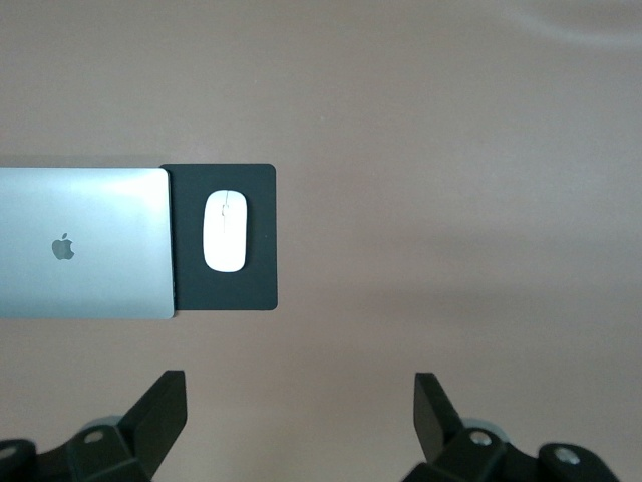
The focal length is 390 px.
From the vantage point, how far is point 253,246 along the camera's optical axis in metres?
0.550

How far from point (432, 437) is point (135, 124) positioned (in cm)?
54.7

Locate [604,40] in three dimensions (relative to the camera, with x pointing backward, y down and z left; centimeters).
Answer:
(-52.7, -27.9, -38.2)

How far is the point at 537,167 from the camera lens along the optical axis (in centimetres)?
54.5

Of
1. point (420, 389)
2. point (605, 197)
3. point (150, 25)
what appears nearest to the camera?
point (420, 389)

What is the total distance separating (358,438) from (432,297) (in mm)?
242

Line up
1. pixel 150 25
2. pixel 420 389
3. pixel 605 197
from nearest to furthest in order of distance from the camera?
1. pixel 420 389
2. pixel 150 25
3. pixel 605 197

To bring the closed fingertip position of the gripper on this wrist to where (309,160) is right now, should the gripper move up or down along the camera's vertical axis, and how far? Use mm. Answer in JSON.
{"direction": "up", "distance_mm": 180}

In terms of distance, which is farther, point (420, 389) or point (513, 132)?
point (513, 132)

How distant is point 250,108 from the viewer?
0.528 metres

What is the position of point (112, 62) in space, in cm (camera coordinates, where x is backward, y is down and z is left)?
(-51.8, -24.5, 28.4)

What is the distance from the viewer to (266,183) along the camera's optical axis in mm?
540

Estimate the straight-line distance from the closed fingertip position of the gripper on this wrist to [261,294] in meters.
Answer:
0.403

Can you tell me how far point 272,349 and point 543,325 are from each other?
1.319ft

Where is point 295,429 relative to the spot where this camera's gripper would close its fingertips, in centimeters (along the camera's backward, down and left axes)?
(-41.9, 21.5, 3.3)

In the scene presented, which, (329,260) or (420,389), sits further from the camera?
(329,260)

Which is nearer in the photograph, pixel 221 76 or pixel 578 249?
pixel 221 76

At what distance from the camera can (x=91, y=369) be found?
56.6 cm

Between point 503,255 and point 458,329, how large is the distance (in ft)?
0.411

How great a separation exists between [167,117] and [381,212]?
322 mm

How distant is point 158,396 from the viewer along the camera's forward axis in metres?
0.127

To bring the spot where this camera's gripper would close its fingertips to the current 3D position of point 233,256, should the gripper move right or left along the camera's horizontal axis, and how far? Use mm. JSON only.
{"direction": "left", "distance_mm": 115}

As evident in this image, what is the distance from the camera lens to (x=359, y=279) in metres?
0.559

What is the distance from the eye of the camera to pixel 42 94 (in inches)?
20.49

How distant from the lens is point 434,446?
122 millimetres

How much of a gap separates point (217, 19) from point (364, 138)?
251 millimetres

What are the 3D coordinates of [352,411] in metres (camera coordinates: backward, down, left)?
(-0.582, 0.249, -0.043)
